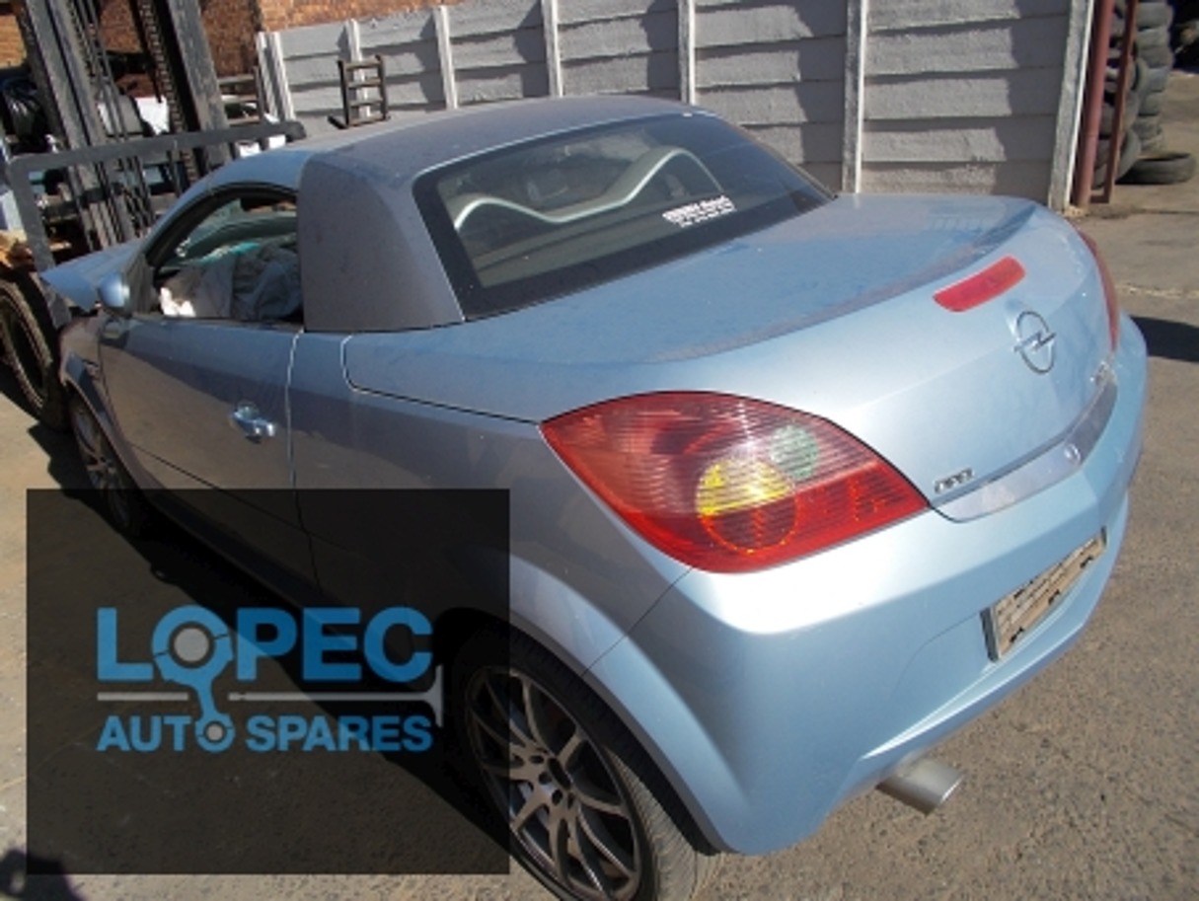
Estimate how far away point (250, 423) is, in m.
2.014
